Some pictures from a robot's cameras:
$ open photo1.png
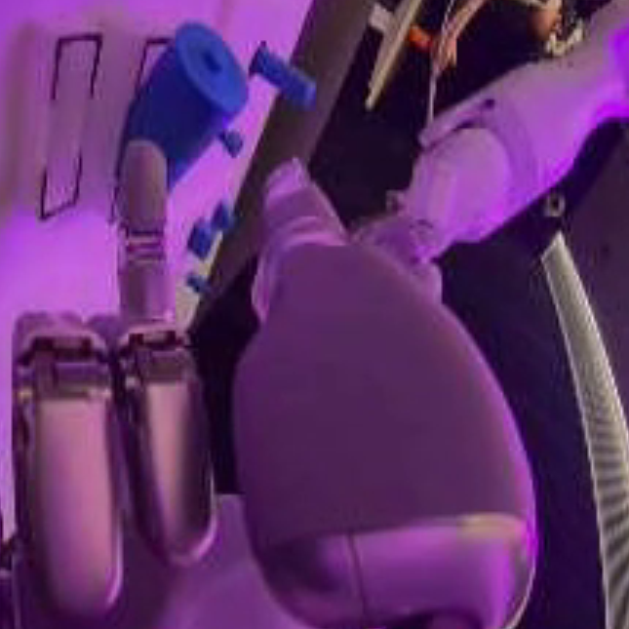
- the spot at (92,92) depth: 10.3 cm
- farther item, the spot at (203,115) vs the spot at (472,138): the spot at (472,138)
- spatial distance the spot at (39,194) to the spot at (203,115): 6.0 cm
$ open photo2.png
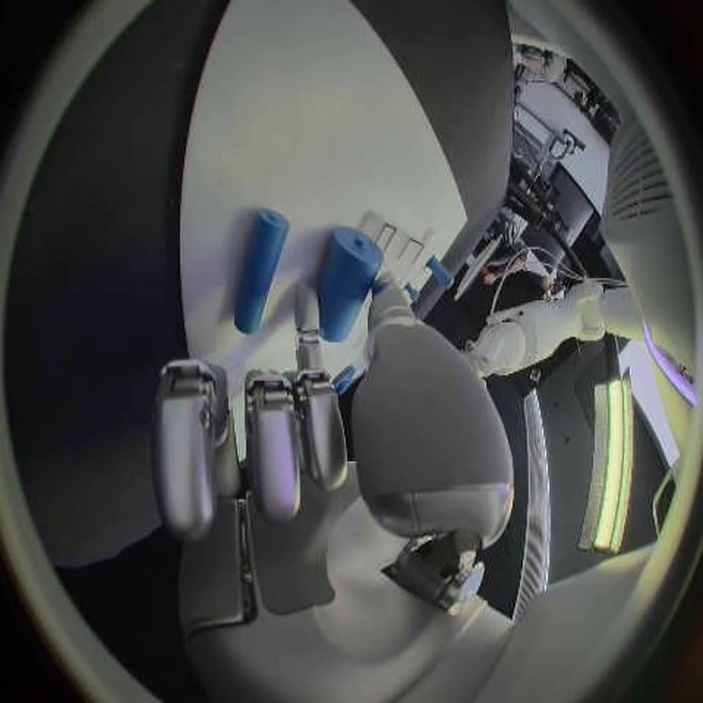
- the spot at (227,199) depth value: 5.9 cm
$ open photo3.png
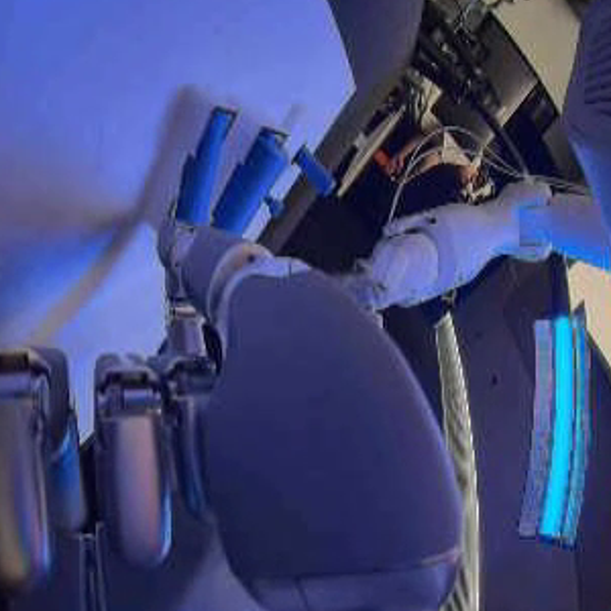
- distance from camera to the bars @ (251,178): 13.3 cm
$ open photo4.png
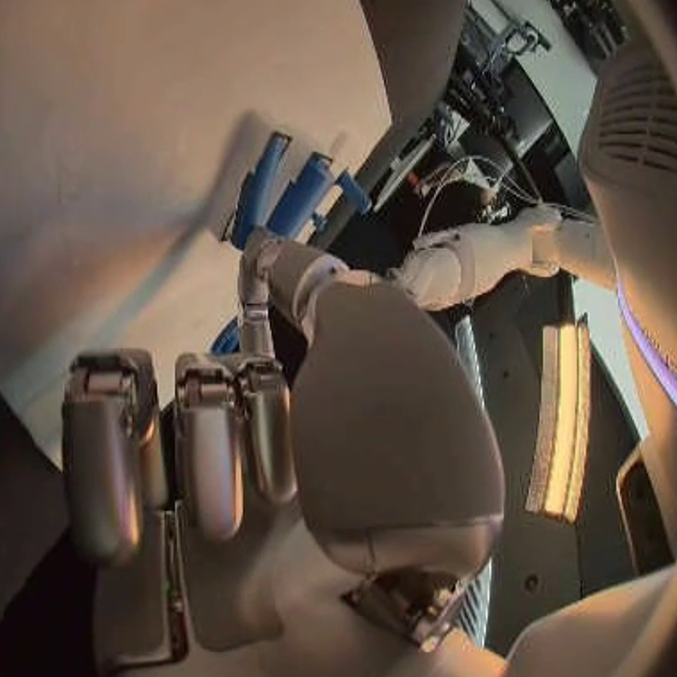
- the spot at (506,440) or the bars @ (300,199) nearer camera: the bars @ (300,199)
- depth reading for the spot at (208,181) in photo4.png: 8.6 cm
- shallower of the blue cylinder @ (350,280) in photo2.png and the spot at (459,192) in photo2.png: the blue cylinder @ (350,280) in photo2.png
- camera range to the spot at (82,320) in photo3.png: 11.0 cm
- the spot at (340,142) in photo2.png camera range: 7.2 cm
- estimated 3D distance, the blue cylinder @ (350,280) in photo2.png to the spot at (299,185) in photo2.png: 5.4 cm
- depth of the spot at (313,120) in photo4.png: 12.2 cm
